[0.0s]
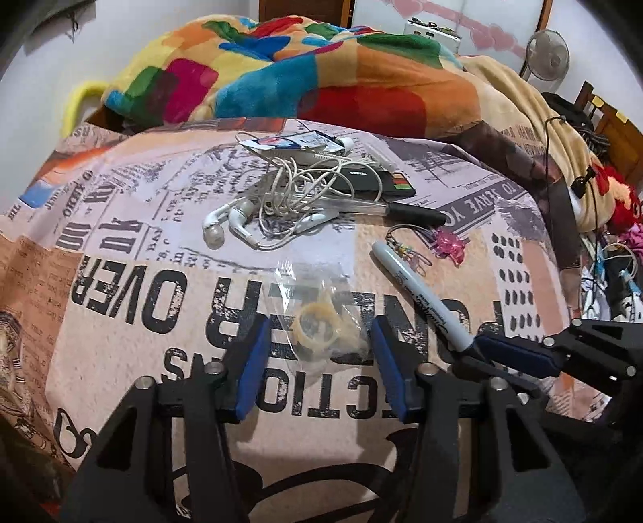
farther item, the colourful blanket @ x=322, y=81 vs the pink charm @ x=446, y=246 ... colourful blanket
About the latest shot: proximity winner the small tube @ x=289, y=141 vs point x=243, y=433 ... point x=243, y=433
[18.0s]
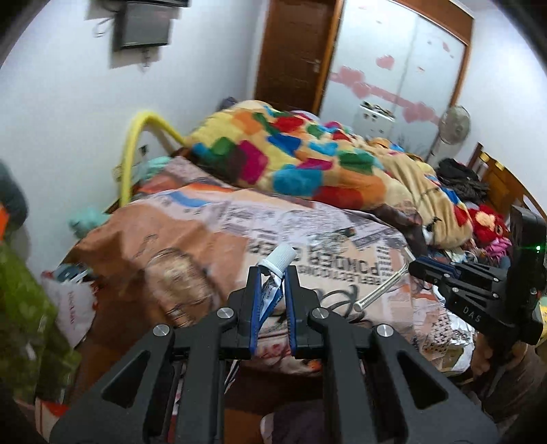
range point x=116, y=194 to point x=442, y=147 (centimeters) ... 292.8
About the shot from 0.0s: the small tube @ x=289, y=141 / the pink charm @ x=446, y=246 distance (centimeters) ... 13.1
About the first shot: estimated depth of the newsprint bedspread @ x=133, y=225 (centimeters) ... 15.3
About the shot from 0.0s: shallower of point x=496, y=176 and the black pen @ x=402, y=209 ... black pen @ x=402, y=209
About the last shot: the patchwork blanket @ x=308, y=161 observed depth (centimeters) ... 80.3
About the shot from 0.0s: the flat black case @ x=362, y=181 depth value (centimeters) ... 16.2
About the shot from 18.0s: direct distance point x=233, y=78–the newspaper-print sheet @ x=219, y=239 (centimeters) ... 231.6
